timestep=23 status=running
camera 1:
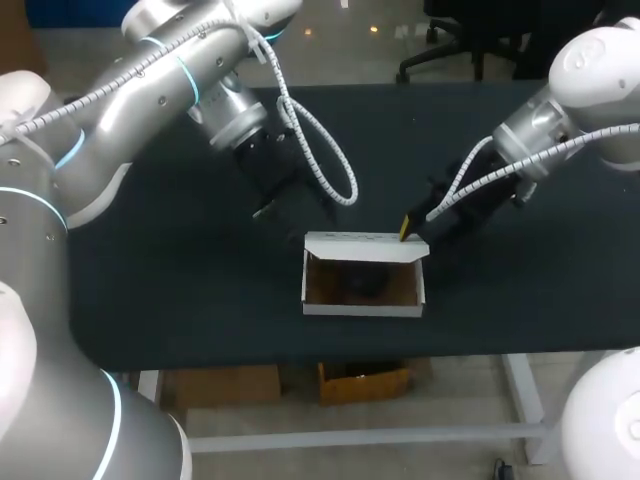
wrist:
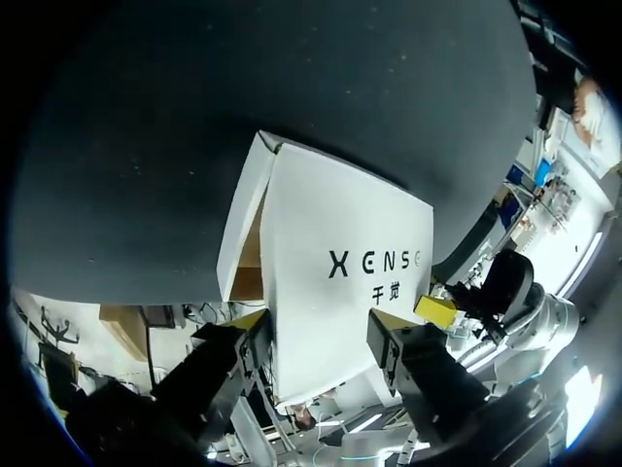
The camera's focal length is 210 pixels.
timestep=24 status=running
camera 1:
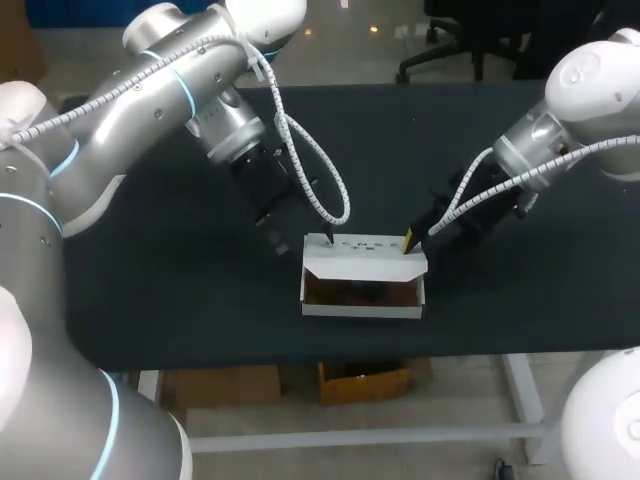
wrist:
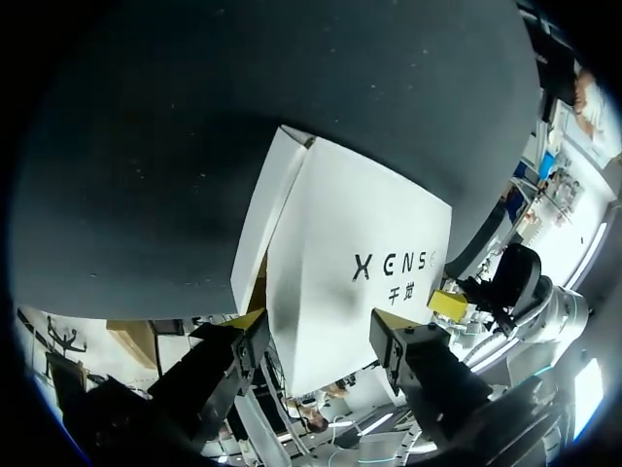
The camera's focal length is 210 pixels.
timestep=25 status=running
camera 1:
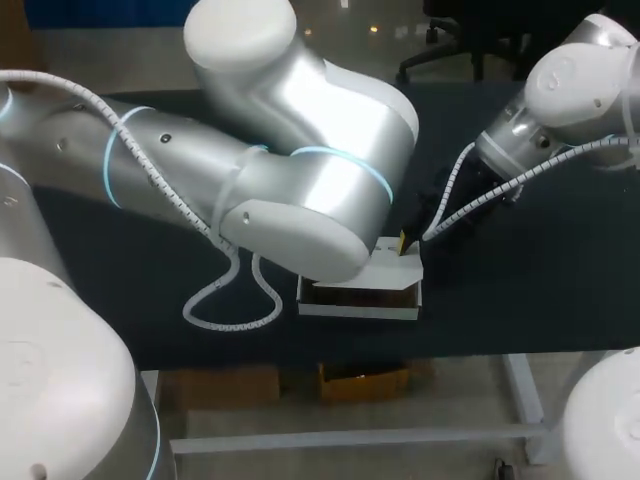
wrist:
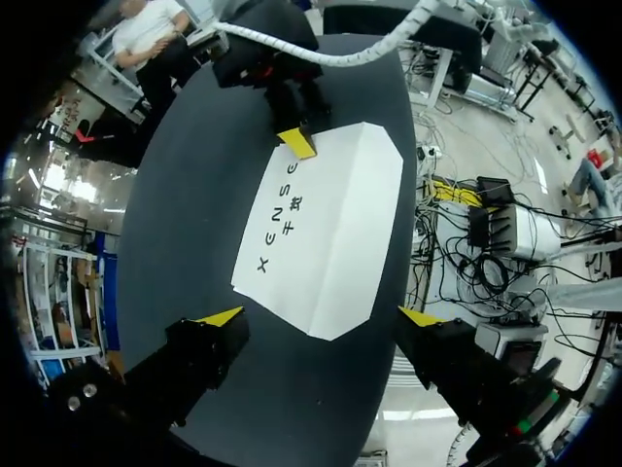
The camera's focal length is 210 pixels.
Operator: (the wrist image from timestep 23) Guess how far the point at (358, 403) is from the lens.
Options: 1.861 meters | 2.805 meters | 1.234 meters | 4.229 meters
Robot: 4.229 meters
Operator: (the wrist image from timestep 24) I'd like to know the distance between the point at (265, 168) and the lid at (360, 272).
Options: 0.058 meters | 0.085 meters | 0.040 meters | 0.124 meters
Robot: 0.085 meters
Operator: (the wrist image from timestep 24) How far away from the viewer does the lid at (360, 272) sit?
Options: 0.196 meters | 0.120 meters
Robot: 0.120 meters
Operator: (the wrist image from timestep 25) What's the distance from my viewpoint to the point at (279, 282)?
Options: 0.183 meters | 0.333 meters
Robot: 0.183 meters
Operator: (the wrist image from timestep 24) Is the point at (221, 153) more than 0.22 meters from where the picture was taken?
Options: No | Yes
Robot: No
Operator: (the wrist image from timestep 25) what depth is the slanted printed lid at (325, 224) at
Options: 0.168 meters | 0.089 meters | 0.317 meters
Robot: 0.168 meters
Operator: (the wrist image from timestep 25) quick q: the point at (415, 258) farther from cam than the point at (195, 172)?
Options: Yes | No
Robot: Yes
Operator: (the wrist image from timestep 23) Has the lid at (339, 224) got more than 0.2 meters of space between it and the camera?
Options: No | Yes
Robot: No
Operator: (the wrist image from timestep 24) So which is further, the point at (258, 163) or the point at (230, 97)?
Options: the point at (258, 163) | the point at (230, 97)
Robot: the point at (258, 163)
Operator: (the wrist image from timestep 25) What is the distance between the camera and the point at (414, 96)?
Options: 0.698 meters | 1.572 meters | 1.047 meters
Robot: 1.047 meters
